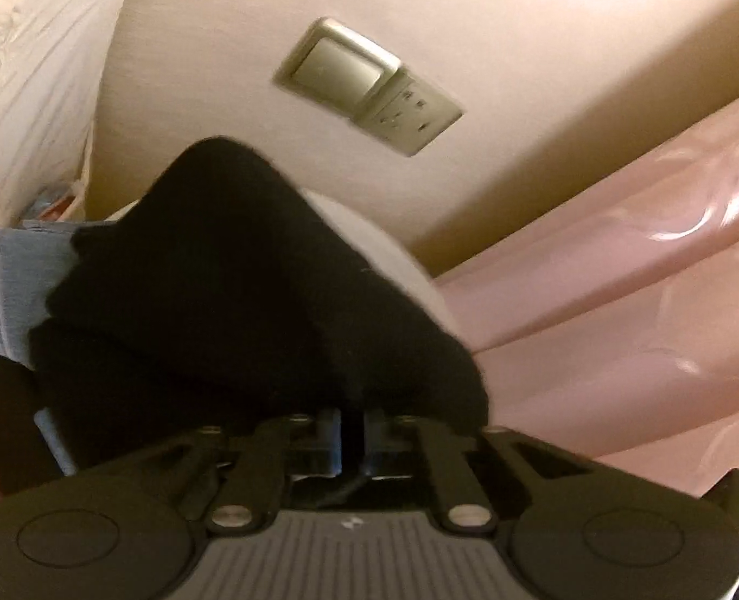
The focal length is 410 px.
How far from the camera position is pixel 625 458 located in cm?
33.2

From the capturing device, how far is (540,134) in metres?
0.46

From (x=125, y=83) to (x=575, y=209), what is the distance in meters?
0.54

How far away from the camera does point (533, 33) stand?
1.097 ft

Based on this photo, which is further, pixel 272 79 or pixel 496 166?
pixel 496 166

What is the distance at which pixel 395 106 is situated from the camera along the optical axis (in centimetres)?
42.9

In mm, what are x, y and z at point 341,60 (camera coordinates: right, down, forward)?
(-27, -253, 373)

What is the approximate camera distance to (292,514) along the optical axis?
2.38 inches

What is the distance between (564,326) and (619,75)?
0.32 metres

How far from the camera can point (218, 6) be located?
299mm

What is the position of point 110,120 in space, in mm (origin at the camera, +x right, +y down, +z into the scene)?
(-317, -224, 387)

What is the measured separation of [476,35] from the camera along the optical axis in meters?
0.35

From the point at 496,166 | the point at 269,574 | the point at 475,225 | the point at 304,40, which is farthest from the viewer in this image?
the point at 475,225

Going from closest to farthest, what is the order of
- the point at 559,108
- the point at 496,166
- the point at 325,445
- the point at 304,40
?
the point at 325,445 < the point at 304,40 < the point at 559,108 < the point at 496,166

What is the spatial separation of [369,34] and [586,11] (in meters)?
0.24

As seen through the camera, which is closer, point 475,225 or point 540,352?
point 540,352

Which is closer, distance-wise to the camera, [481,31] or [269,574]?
[269,574]

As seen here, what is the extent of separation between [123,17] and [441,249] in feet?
1.89

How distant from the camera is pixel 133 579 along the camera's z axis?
3.9cm

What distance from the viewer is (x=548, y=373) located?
459 millimetres

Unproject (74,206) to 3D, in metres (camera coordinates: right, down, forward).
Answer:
(-0.232, -0.075, 0.250)

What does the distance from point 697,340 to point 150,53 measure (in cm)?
63.6

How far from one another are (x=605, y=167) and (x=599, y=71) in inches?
6.39
